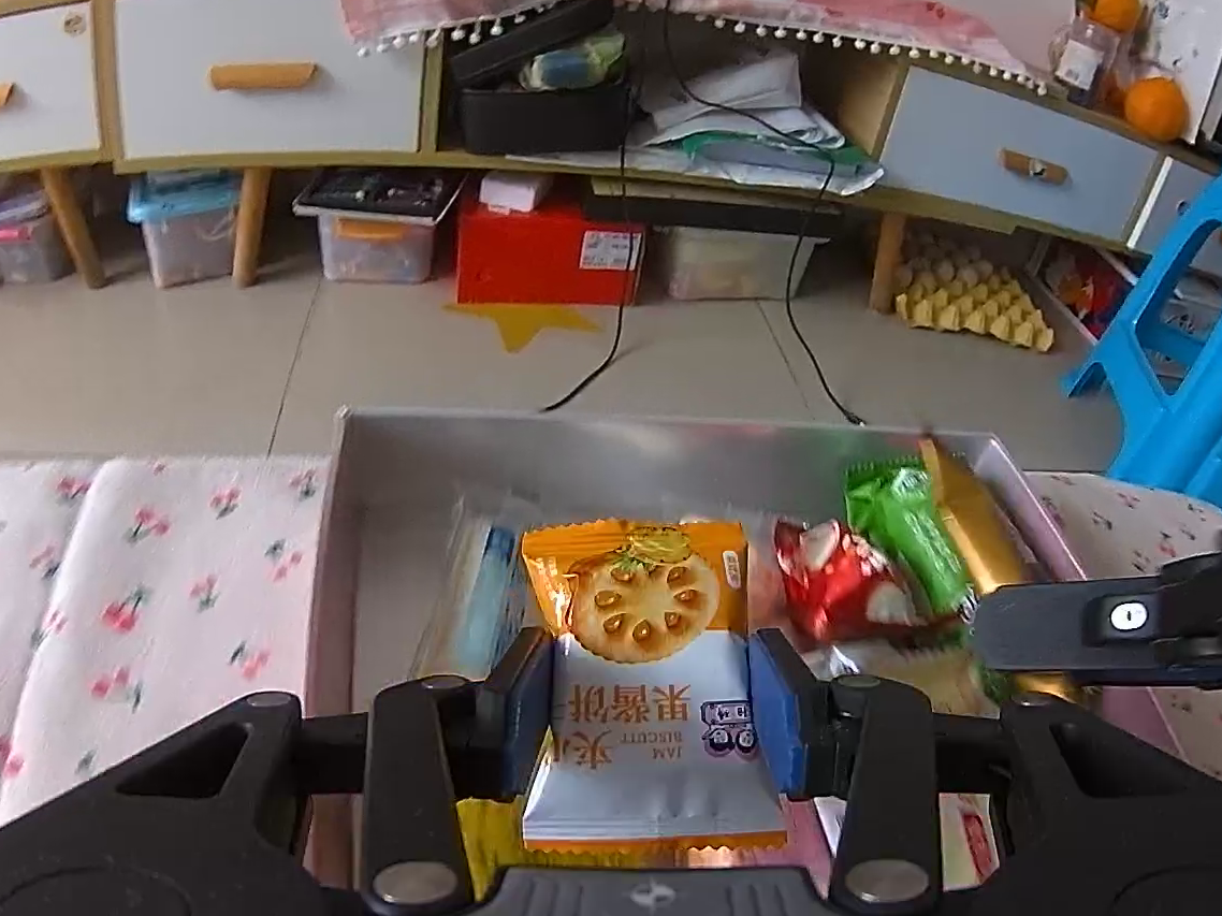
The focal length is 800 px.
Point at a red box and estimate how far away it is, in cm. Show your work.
Location: (551, 253)
Edge pixels: (459, 245), (643, 251)
Apparent size = √((643 − 459)² + (251 − 245)²) = 184 px
True size ≈ 22.2 cm
Distance = focal length × true size ÷ apparent size = 800 × 22.2 ÷ 184 = 96.5 cm
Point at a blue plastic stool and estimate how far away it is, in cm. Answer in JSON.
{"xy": [1202, 437], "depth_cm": 76.8}
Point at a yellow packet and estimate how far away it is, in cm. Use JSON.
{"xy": [653, 743], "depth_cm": 13.6}
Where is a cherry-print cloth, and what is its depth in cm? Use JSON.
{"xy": [2, 631], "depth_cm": 19.3}
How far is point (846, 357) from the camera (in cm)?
101.6
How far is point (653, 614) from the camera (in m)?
0.150
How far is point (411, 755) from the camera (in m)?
0.082
